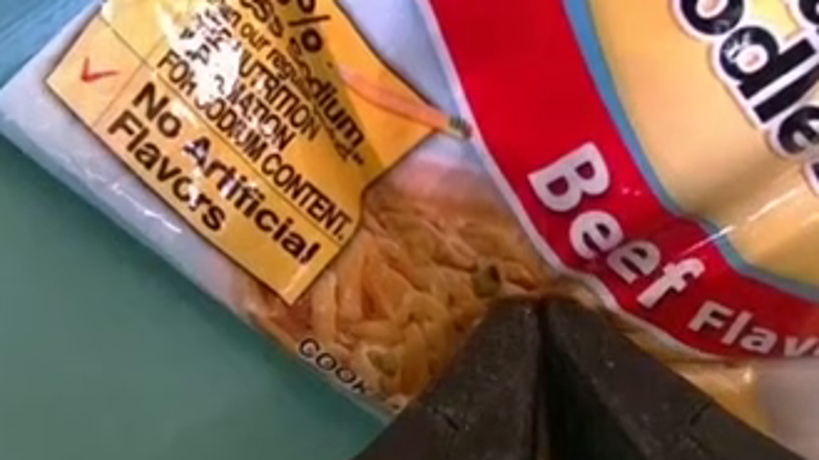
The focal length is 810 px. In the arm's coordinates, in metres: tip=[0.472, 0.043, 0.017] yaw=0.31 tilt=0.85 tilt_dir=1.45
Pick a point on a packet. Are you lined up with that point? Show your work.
Packet: at (466, 274)
Spot straight below the gripper: (541, 332)
Offset right in the picture ≈ -0.015 m
Offset up in the picture ≈ 0.005 m
Picture right, in the arm's axes = (cos(yaw), sin(yaw)) = (cos(0.31), sin(0.31)) = (0.952, 0.305)
Picture up, in the arm's axes = (-sin(yaw), cos(yaw)) = (-0.305, 0.952)
Move = offset right · picture right + offset up · picture up = -0.015 · (0.952, 0.305) + 0.005 · (-0.305, 0.952) = (-0.016, 0.000) m
Goal = tip + move = (0.472, 0.043) + (-0.016, 0.000) = (0.456, 0.043) m
Distance to move = √((-0.016)² + 0.000²) = 0.016 m
Lined up (within 0.02 m)? 0.016 < 0.02, so yes
